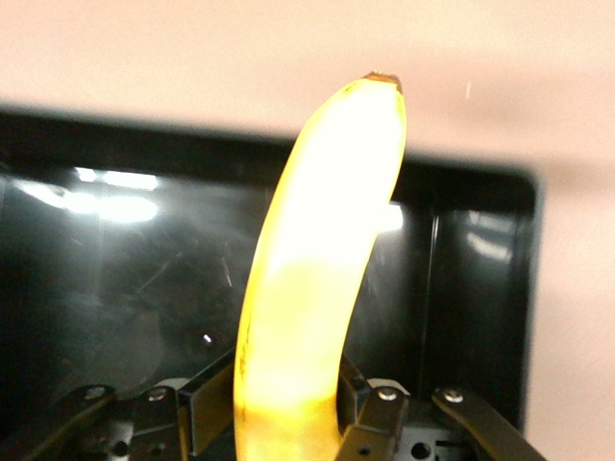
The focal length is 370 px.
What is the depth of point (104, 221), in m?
0.250
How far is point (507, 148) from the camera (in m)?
0.274
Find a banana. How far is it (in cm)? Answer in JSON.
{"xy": [338, 180], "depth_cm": 10.4}
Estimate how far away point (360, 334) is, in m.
0.261
